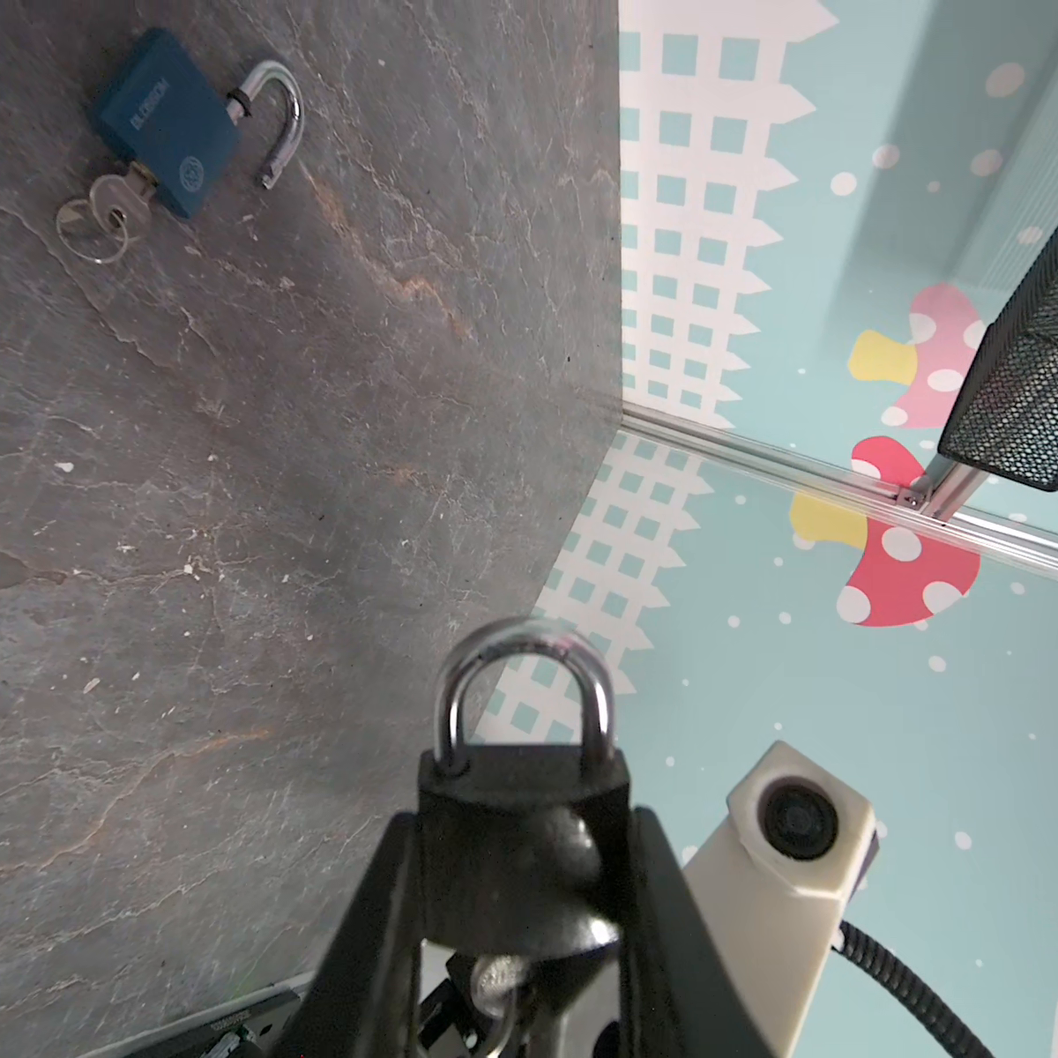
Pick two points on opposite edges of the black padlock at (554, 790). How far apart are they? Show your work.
Actual size ≈ 3.0 cm
Edge pixels: (420, 790), (629, 790)
Size in the image = 629 − 420 = 209 px
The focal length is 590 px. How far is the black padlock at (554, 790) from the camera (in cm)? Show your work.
Depth = focal length × actual size ÷ size in the image = 590 × 3.0 ÷ 209 = 8.5 cm
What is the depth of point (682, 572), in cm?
82.6
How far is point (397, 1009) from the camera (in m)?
0.065
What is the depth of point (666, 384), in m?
0.854
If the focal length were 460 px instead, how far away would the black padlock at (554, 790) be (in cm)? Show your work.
Depth = focal length × actual size ÷ size in the image = 460 × 3.0 ÷ 209 = 6.6 cm
